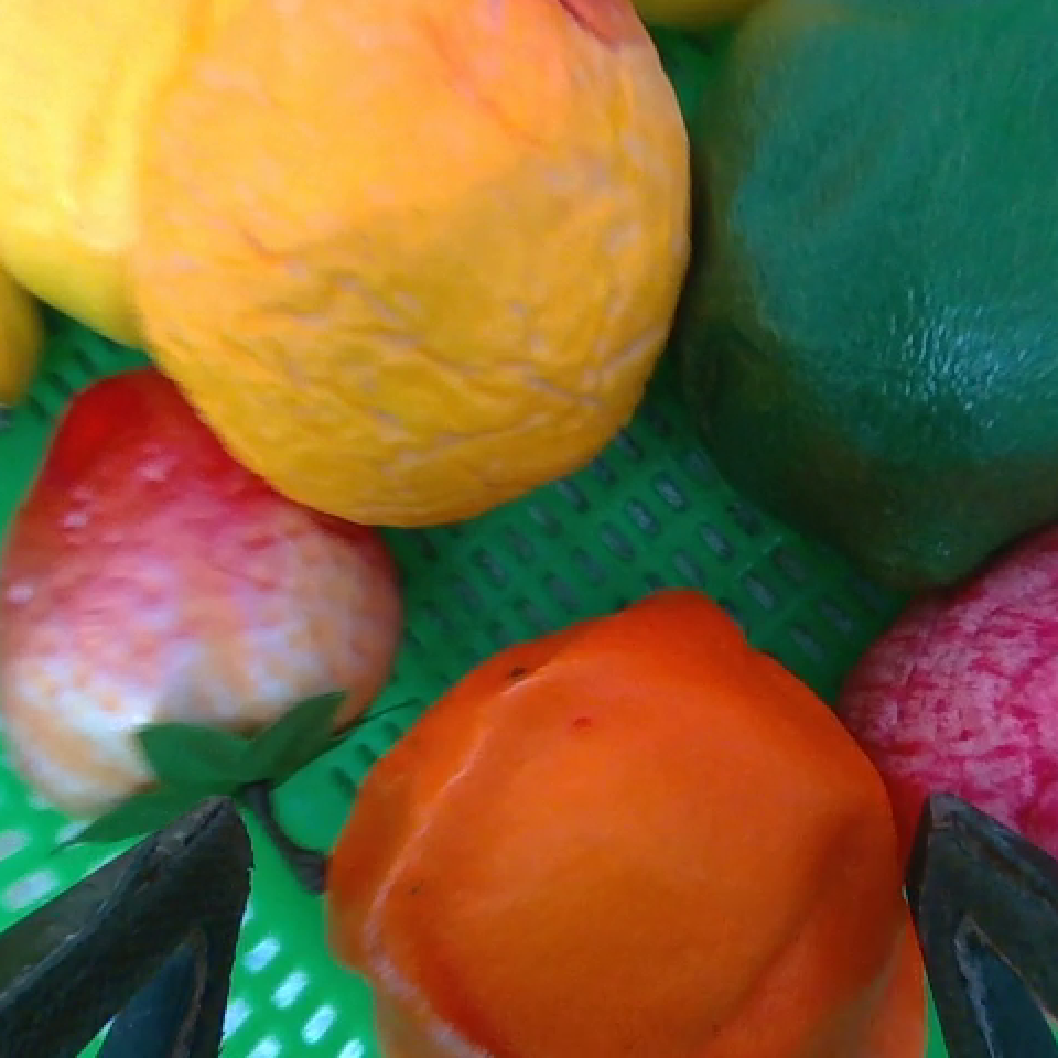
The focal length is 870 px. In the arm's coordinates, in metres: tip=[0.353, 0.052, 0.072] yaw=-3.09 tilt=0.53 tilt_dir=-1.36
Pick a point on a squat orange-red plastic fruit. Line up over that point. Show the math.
Squat orange-red plastic fruit: pixel (622, 838)
Where the gripper would land: (580, 845)
Offset right in the picture ≈ 0.005 m
Offset up in the picture ≈ 0.002 m
Picture right, in the arm's axes = (cos(yaw), sin(yaw)) = (cos(-3.09), sin(-3.09)) = (-0.999, -0.052)
Picture up, in the arm's axes = (-sin(yaw), cos(yaw)) = (0.052, -0.999)
Move = offset right × picture right + offset up × picture up = 0.005 × (-0.999, -0.052) + 0.002 × (0.052, -0.999) = (-0.005, -0.002) m
Target = tip + move = (0.353, 0.052) + (-0.005, -0.002) = (0.348, 0.050) m
Length of the move = √((-0.005)² + (-0.002)²) = 0.005 m
Already lined up (within 0.02 m)? 0.005 < 0.02, so yes
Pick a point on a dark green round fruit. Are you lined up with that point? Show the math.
Dark green round fruit: pixel (940, 265)
Where the gripper would land: (580, 845)
Offset right in the picture ≈ 0.040 m
Offset up in the picture ≈ 0.064 m
Picture right, in the arm's axes = (cos(yaw), sin(yaw)) = (cos(-3.09), sin(-3.09)) = (-0.999, -0.052)
Picture up, in the arm's axes = (-sin(yaw), cos(yaw)) = (0.052, -0.999)
Move = offset right × picture right + offset up × picture up = 0.040 × (-0.999, -0.052) + 0.064 × (0.052, -0.999) = (-0.037, -0.066) m
Target = tip + move = (0.353, 0.052) + (-0.037, -0.066) = (0.316, -0.014) m
Length of the move = √((-0.037)² + (-0.066)²) = 0.076 m
Lined up (within 0.02 m)? 0.076 ≥ 0.02, so no
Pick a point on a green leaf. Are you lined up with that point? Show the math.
Green leaf: pixel (197, 759)
Where the gripper would land: (580, 845)
Offset right in the picture ≈ -0.049 m
Offset up in the picture ≈ 0.007 m
Picture right, in the arm's axes = (cos(yaw), sin(yaw)) = (cos(-3.09), sin(-3.09)) = (-0.999, -0.052)
Picture up, in the arm's axes = (-sin(yaw), cos(yaw)) = (0.052, -0.999)
Move = offset right × picture right + offset up × picture up = -0.049 × (-0.999, -0.052) + 0.007 × (0.052, -0.999) = (0.049, -0.004) m
Target = tip + move = (0.353, 0.052) + (0.049, -0.004) = (0.402, 0.048) m
Length of the move = √(0.049² + (-0.004)²) = 0.049 m
Lined up (within 0.02 m)? 0.049 ≥ 0.02, so no
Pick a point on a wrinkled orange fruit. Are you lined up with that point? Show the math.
Wrinkled orange fruit: pixel (402, 241)
Where the gripper would land: (580, 845)
Offset right in the picture ≈ -0.017 m
Offset up in the picture ≈ 0.064 m
Picture right, in the arm's axes = (cos(yaw), sin(yaw)) = (cos(-3.09), sin(-3.09)) = (-0.999, -0.052)
Picture up, in the arm's axes = (-sin(yaw), cos(yaw)) = (0.052, -0.999)
Move = offset right × picture right + offset up × picture up = -0.017 × (-0.999, -0.052) + 0.064 × (0.052, -0.999) = (0.020, -0.063) m
Target = tip + move = (0.353, 0.052) + (0.020, -0.063) = (0.373, -0.011) m
Length of the move = √(0.020² + (-0.063)²) = 0.066 m
Lined up (within 0.02 m)? 0.066 ≥ 0.02, so no
